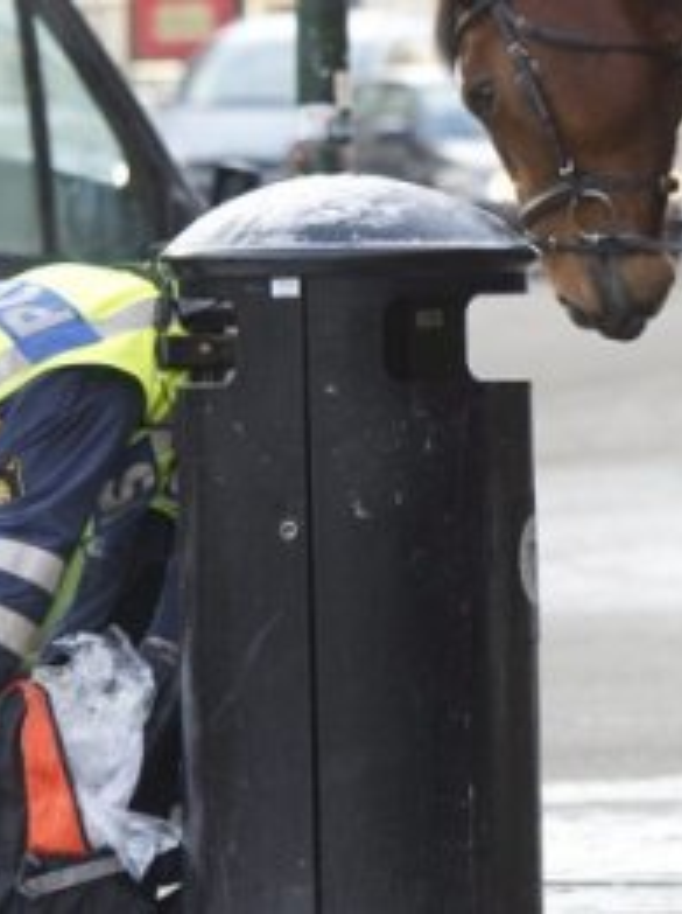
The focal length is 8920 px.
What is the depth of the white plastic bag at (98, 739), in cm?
1354.7
